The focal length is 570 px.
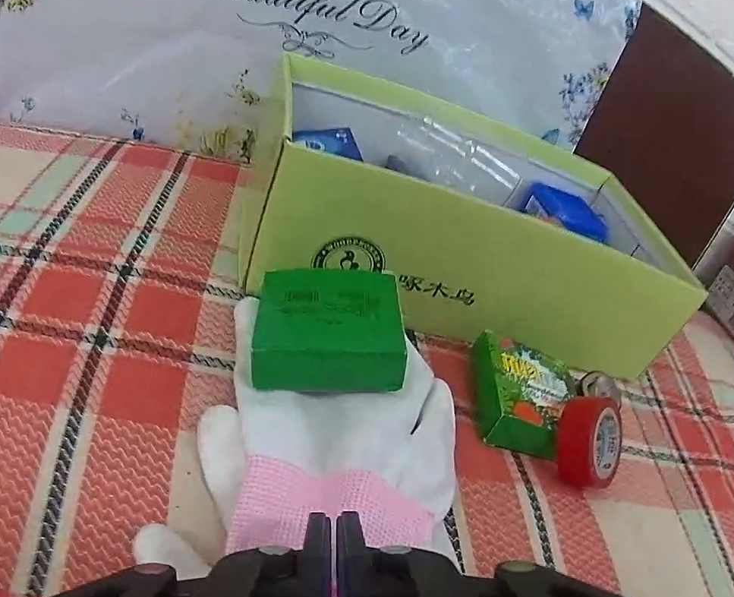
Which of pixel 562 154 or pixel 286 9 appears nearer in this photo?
pixel 286 9

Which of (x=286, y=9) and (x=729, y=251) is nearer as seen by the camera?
(x=286, y=9)

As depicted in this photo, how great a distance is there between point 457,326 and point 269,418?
144 mm

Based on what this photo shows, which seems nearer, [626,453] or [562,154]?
[626,453]

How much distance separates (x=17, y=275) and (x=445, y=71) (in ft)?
1.066

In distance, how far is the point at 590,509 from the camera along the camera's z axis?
25.8 cm

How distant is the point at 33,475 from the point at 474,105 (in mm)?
391

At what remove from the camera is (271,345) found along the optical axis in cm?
21.2

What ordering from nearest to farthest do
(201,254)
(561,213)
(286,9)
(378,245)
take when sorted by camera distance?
(378,245) < (201,254) < (286,9) < (561,213)

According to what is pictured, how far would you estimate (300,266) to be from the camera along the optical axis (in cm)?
27.7

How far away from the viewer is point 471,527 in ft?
0.723

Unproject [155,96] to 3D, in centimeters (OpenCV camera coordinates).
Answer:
(-15.5, -15.8, 38.9)

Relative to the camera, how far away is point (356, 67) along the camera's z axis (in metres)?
0.397

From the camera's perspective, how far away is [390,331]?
0.224 meters

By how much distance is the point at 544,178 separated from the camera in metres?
0.430

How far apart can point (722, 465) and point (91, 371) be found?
16.17 inches

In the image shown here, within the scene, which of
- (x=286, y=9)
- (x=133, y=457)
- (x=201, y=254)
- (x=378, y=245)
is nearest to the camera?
(x=133, y=457)

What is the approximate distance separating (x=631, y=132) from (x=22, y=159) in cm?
47.8

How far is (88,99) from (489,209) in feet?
1.028

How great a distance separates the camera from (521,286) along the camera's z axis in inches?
11.79

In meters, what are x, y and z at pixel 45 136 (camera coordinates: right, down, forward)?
(-0.229, -0.127, 0.354)

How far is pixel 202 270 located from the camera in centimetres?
28.7

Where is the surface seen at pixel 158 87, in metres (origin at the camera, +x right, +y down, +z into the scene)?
(-0.152, -0.164, 0.385)
